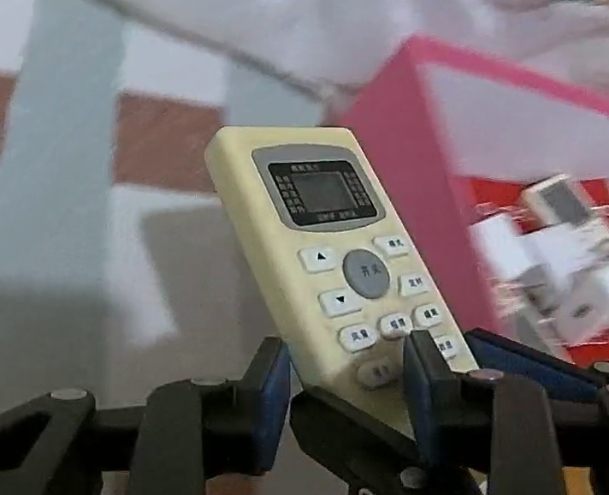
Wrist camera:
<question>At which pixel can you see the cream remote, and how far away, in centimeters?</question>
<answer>[334, 246], 17 cm</answer>
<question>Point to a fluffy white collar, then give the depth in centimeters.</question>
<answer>There isn't a fluffy white collar in this view.</answer>
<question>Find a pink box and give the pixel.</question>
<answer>[557, 222]</answer>
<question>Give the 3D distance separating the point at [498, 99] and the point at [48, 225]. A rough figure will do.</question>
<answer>~28 cm</answer>
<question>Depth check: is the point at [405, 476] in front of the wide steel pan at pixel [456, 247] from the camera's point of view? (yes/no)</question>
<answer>No wide steel pan in view, so I can't say.</answer>
